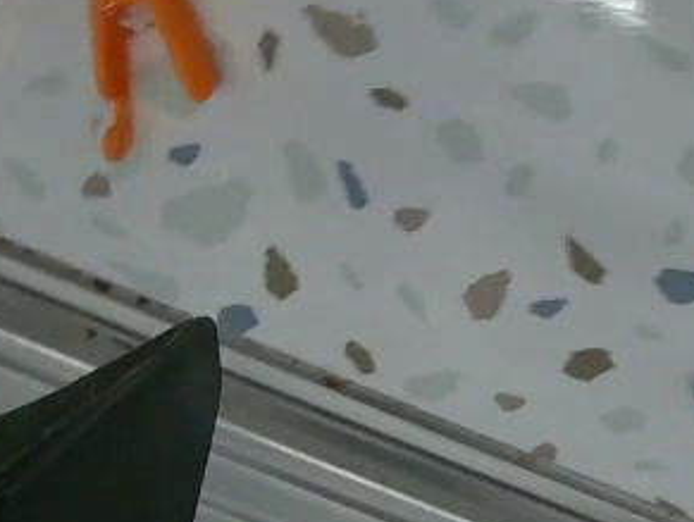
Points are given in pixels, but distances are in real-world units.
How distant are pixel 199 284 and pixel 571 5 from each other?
15.3 cm

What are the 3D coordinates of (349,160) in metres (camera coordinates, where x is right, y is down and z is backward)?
(0.001, -0.029, -0.276)

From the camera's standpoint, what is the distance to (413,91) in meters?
0.259

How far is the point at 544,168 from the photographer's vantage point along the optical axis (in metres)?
0.259

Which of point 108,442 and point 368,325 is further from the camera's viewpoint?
point 368,325

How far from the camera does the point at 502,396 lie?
30.8cm

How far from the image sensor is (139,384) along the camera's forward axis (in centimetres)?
12.0

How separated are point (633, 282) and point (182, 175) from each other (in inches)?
5.53

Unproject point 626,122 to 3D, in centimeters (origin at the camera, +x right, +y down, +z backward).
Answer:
(7.5, -3.7, -24.5)

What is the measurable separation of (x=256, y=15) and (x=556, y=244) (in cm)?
10.7

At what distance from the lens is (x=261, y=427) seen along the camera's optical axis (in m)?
0.347

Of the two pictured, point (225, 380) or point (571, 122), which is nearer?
point (571, 122)

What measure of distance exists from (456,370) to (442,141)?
82mm

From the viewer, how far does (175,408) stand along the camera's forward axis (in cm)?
13.3

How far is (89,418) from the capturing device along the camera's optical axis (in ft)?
0.351

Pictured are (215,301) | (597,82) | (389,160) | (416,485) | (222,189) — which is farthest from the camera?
(416,485)

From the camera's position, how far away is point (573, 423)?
305 millimetres

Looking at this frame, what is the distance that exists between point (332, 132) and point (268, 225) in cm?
4.1

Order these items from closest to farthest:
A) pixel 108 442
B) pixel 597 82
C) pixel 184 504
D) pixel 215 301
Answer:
1. pixel 108 442
2. pixel 184 504
3. pixel 597 82
4. pixel 215 301

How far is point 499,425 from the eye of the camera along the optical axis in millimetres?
314

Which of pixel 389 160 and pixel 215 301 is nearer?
pixel 389 160

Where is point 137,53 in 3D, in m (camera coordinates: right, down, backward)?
(-0.059, -0.060, -0.278)

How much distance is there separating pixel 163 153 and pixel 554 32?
0.125 meters
